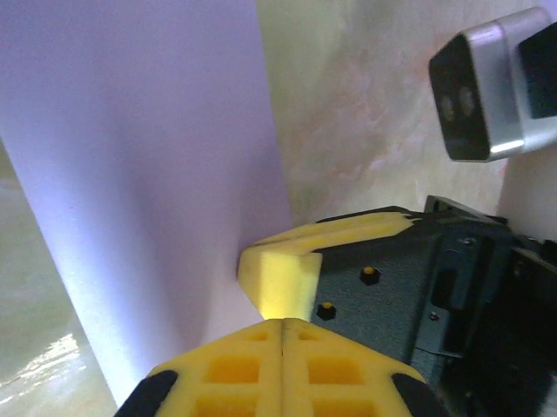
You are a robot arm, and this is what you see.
Prompt: Distance of the surface at <401, 25> from the lens? Roughly is fine. Tell me briefly.
Response: Around 197 mm.

Prompt: Distance from the surface at <67, 217> to the surface at <187, 208>? Roughly is fine. Tell me briefly.
Response: Roughly 36 mm.

Prompt: What is the distance between the surface at <8, 138> and the surface at <401, 25>, measured point to point? Roughly is fine. Answer in a sentence.
Response: That's roughly 201 mm.

Prompt: Is the surface at <534, 393> nearer to the point the photo was taken from than the surface at <187, 208>? Reply YES or NO.
Response: YES

Prompt: Using depth, how far is the surface at <534, 393> from the surface at <262, 261>? Roughly is fine. Tell me briefly.
Response: About 81 mm.

Prompt: What distance is the surface at <35, 17> from the camera at? Roughly is fine. Answer in a sentence.
Response: The camera is 78 mm from the surface at <35, 17>.

Prompt: Estimate depth: the surface at <8, 138>. Roughly is fine. Tell me briefly.
Response: Estimated at 78 mm.

Prompt: Camera-to-surface at <67, 217> range? Roughly is fine. Tell me briefly.
Response: Around 89 mm.

